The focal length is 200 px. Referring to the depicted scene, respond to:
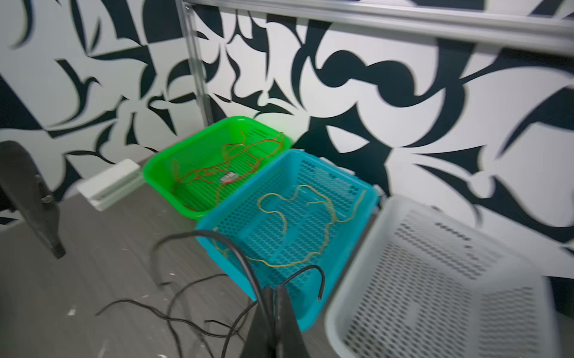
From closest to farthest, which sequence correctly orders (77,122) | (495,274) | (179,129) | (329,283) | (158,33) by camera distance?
(329,283) → (495,274) → (77,122) → (158,33) → (179,129)

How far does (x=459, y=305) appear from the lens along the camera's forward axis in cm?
40.1

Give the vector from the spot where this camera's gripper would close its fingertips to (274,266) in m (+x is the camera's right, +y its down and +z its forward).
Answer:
(-0.005, 0.125, 0.343)

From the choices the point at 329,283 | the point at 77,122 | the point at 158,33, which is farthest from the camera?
the point at 158,33

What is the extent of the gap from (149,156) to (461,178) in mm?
933

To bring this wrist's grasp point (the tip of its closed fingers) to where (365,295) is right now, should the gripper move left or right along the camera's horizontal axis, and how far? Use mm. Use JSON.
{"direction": "right", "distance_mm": 183}

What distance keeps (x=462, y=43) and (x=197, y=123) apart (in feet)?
2.750

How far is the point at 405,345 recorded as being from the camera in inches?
14.03

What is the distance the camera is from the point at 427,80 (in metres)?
0.381

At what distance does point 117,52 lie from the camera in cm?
56.4

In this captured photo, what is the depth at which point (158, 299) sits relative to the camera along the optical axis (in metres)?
0.399

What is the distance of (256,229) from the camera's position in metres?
0.504

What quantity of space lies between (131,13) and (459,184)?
91.5 centimetres

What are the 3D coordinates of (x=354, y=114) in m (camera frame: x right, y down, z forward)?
(0.194, -0.155, 0.500)

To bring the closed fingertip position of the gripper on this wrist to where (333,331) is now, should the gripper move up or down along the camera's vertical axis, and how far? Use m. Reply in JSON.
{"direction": "down", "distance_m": 0.147}

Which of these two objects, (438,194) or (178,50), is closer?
(438,194)

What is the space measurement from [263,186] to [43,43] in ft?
1.921

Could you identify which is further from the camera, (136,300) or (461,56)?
(136,300)

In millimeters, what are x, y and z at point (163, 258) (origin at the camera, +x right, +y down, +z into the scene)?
(-255, 165, 455)

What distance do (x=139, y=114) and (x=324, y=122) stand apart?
60.5 centimetres

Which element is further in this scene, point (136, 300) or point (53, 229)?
point (136, 300)

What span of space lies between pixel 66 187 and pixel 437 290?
39.24 inches

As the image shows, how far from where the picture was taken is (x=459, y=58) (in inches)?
13.38

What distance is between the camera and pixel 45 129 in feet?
1.685

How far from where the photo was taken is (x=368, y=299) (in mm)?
405

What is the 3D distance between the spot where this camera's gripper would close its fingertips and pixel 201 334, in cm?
36.6

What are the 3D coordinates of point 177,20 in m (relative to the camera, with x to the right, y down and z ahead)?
(-0.316, -0.481, 0.645)
